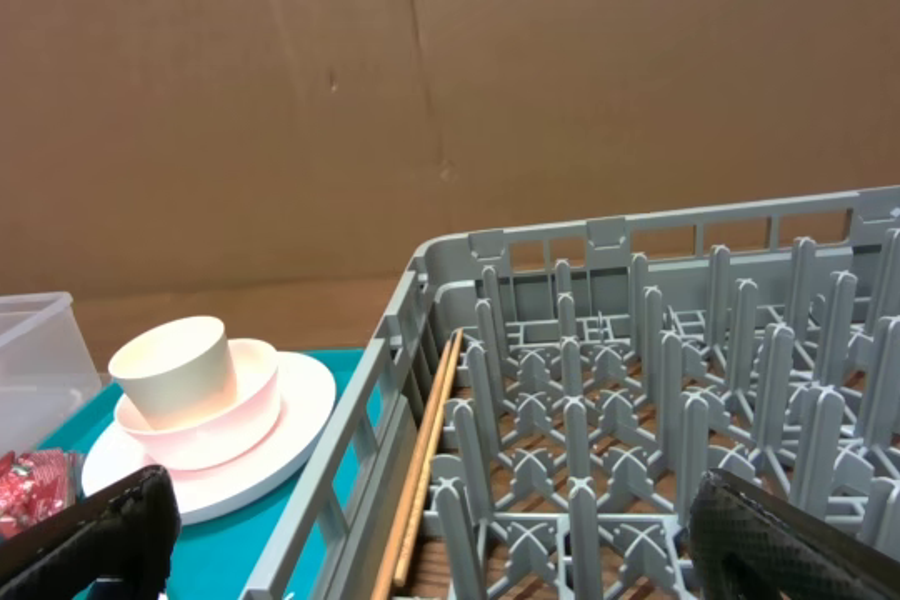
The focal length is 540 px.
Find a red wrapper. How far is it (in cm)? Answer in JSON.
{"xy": [30, 482], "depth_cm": 38.0}
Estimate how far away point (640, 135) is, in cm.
53.9
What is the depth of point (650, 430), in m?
0.346
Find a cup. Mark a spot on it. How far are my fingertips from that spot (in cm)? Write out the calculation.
Where the fingertips would meet: at (431, 496), depth ≈ 9.5 cm
Cup: at (172, 367), depth ≈ 35.0 cm
Ahead = object depth − fingertip depth = 35.0 − 9.5 = 25.5 cm
Right of the fingertips ≈ -16.9 cm
Down from the fingertips ≈ 1.1 cm
Total distance = √(ahead² + right² + down²) = √(25.5² + (-16.9)² + 1.1²) = 30.6 cm
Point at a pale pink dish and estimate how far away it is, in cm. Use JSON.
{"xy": [194, 447], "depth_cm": 36.9}
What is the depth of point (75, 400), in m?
0.501
